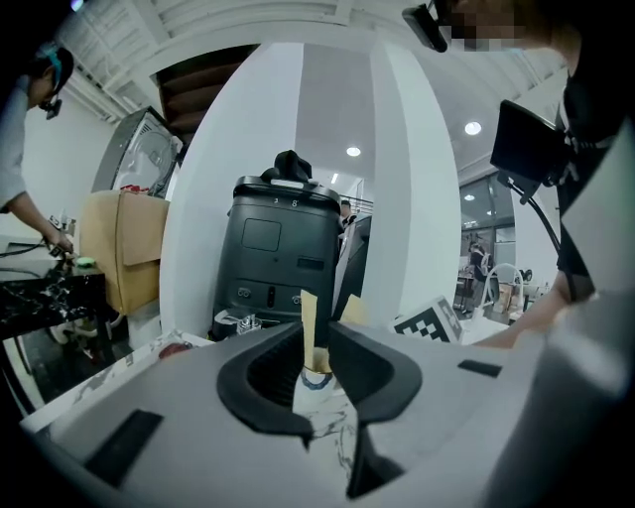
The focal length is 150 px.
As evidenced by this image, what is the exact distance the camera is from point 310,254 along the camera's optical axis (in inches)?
24.53

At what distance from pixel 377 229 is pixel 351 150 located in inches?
223.66

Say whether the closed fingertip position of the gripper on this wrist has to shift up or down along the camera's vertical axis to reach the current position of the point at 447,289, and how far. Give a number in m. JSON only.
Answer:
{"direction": "down", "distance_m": 0.048}

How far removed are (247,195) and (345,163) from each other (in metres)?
6.03

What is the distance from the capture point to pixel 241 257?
57.8 cm

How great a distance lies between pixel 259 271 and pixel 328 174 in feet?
20.95

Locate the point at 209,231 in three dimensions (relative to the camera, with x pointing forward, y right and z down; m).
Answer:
(0.673, -0.556, -0.111)

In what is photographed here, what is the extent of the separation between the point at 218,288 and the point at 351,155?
606.3 centimetres

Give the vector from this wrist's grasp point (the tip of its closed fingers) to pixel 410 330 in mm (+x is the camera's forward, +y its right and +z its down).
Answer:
(36, 100, 37)

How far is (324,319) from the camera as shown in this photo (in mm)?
657

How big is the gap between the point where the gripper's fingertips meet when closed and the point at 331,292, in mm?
597

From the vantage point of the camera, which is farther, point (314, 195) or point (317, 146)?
point (317, 146)

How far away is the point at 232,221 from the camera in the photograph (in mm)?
595

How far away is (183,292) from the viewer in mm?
511

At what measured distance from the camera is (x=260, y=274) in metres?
0.58

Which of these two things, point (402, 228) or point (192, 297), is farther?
point (192, 297)

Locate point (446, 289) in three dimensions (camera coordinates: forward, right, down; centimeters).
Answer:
(33.2, 35.9, 10.1)

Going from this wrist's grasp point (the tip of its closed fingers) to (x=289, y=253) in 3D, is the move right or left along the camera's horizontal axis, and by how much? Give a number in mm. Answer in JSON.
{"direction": "left", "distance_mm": 123}

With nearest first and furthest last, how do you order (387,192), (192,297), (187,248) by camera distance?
(387,192), (187,248), (192,297)

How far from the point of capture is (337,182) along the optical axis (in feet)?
19.66

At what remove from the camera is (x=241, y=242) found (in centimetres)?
57.9

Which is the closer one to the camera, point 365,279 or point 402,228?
point 402,228

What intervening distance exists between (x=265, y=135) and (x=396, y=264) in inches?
57.85

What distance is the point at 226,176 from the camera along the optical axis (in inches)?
28.18

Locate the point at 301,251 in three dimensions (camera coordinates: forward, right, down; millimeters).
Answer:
(613, -68, -6)

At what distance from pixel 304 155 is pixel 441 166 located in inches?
242.99

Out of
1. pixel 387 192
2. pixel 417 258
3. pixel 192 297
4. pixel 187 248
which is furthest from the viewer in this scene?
pixel 192 297
